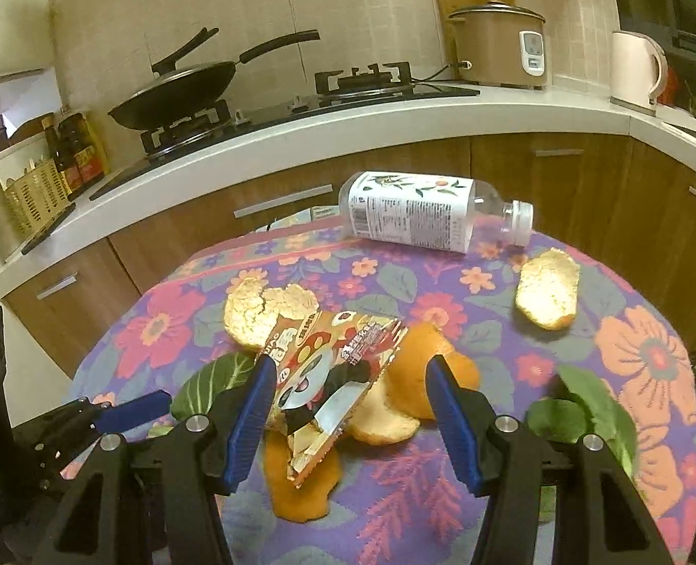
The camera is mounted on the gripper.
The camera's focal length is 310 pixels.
Question: Can you tell how far point 503,432 is from the camera in centimetres? Just the number.
Answer: 6.8

Question: Okay, how far behind point 441,506 does point 180,296 sit in centimetres? Just the number.
Answer: 19.9

Question: What's the z-distance of point 382,291 from the camera in centimetres? Just the number.
Answer: 26.6

Question: Measure point 503,432 to point 180,296, straight line. [centimetres] Just the number.
Answer: 35.1

Question: Assess if point 344,121 is at a larger distance from the camera than point 414,432. Yes or no?
Answer: yes

Question: dist point 441,506 to point 344,121 in centimetres? Just the number.
Answer: 40.9

